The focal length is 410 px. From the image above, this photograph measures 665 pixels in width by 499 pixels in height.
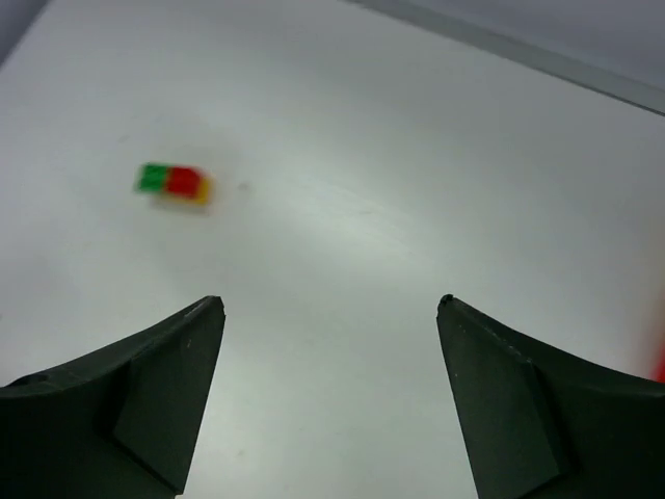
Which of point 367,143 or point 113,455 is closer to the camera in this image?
point 113,455

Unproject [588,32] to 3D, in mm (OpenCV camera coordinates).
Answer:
(246, -203, 383)

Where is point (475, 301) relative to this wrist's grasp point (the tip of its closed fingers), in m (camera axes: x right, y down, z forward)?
(0.133, 0.028, 0.223)

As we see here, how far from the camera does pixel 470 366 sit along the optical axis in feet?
0.377

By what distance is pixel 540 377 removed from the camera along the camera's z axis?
2.99 inches

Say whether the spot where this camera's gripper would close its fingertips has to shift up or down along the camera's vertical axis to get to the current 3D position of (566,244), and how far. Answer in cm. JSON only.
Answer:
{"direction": "up", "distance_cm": 2.3}

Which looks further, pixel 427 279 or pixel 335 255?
pixel 335 255

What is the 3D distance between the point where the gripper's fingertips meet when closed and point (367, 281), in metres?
0.255

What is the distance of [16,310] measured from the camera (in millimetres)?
497

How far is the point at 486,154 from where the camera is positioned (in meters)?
0.402

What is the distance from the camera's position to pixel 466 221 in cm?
39.1

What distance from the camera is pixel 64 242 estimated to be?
19.85 inches

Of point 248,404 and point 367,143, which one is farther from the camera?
point 367,143

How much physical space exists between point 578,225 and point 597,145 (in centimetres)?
8.1

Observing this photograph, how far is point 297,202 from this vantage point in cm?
44.0

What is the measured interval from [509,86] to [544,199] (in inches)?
4.90

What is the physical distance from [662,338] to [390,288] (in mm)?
225

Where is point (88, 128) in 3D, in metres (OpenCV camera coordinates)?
(-0.320, -0.159, 0.541)

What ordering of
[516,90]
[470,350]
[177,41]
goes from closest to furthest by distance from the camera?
[470,350] → [516,90] → [177,41]

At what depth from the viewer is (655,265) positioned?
13.52 inches

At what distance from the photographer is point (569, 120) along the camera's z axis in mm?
390

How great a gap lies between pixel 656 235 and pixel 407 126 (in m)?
0.245

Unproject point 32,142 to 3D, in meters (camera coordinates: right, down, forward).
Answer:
(-0.410, -0.145, 0.560)

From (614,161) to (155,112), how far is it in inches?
20.22

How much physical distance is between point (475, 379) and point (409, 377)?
10.81 inches

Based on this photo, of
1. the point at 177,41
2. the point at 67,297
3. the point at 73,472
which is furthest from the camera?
the point at 177,41

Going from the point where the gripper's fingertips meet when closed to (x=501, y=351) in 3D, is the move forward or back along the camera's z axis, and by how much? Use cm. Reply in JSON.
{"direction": "back", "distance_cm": 5.6}
